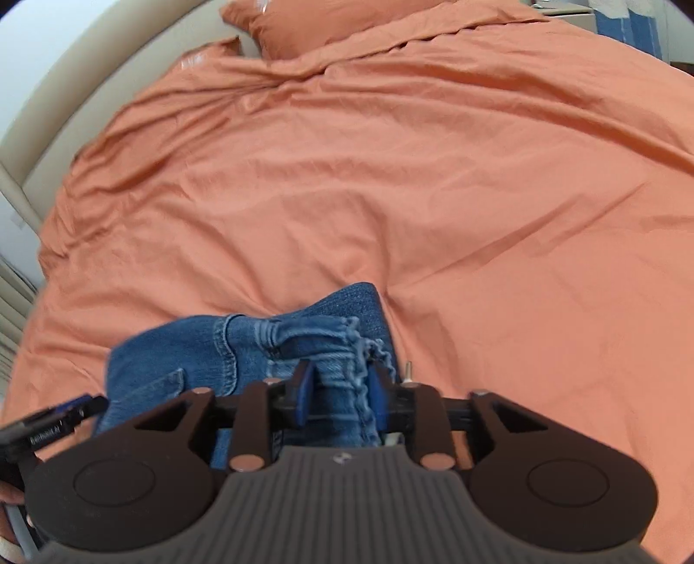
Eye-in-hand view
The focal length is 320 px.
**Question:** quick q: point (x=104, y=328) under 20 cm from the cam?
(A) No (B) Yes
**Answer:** (A)

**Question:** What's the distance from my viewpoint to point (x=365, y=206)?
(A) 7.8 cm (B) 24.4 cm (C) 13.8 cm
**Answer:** (B)

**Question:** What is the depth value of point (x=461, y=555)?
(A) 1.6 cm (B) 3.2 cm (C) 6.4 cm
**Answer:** (B)

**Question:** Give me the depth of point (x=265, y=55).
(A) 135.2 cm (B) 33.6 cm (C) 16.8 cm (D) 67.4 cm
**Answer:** (D)

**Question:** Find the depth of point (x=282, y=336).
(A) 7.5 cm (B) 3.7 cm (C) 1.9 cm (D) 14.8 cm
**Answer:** (D)

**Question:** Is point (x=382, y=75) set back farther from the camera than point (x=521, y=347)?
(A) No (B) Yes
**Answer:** (B)

